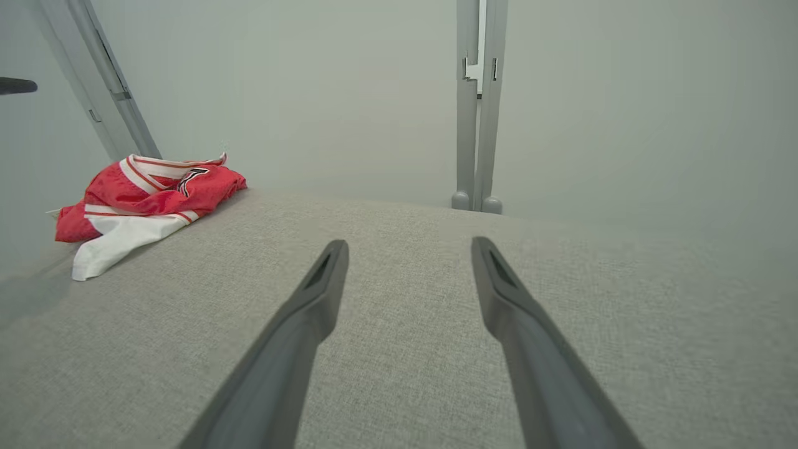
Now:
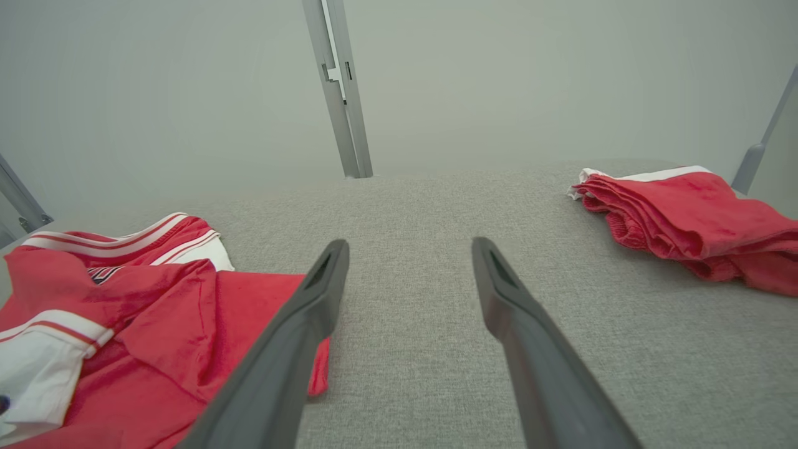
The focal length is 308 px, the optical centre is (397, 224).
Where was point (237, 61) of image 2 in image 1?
[367, 47]
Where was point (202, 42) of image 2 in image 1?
[334, 22]
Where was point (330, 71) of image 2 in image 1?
[470, 67]
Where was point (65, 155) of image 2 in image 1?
[190, 122]
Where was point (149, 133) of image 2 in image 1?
[266, 114]
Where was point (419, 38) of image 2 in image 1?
[600, 39]
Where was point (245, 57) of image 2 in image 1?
[376, 43]
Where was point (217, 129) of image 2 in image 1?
[331, 119]
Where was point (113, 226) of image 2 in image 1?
[210, 223]
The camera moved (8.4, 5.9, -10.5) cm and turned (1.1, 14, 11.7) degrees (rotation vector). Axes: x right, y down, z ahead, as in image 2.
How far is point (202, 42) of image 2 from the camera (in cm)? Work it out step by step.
In image 1: (334, 22)
Lens distortion: small
Corrected for the turn = (334, 22) rotated by (-1.1, -14, -11.7) degrees = (207, 37)
Parallax in x = 207 - 202 = 5 px, too small to triangulate
Depth by eye ≈ 64.6 cm
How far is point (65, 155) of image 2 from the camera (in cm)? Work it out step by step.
In image 1: (190, 122)
Lens distortion: too large to triangulate
Depth by eye ≈ 80.2 cm
